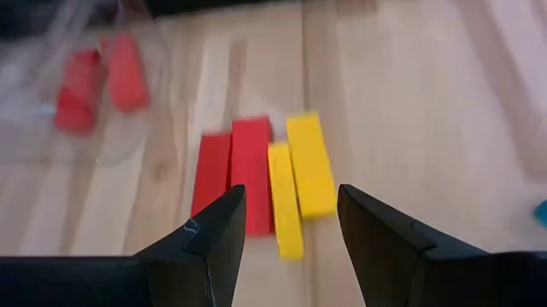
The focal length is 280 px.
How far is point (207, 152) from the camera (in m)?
0.21
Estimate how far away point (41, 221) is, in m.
0.23
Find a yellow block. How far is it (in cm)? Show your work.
Pixel: (282, 180)
Edge pixels: (276, 143), (292, 258)
Apparent span = √((292 - 276)² + (258 - 143)²) = 116 px
Physical span ≈ 7.7 cm
Depth = focal length · physical span / apparent span = 280 · 7.7 / 116 = 18.6 cm
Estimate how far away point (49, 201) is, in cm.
23.6
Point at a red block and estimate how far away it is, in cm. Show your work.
Pixel: (251, 133)
Edge pixels: (249, 120), (253, 234)
Apparent span = √((253 - 249)² + (234 - 120)²) = 114 px
Physical span ≈ 8.6 cm
Depth = focal length · physical span / apparent span = 280 · 8.6 / 114 = 21.1 cm
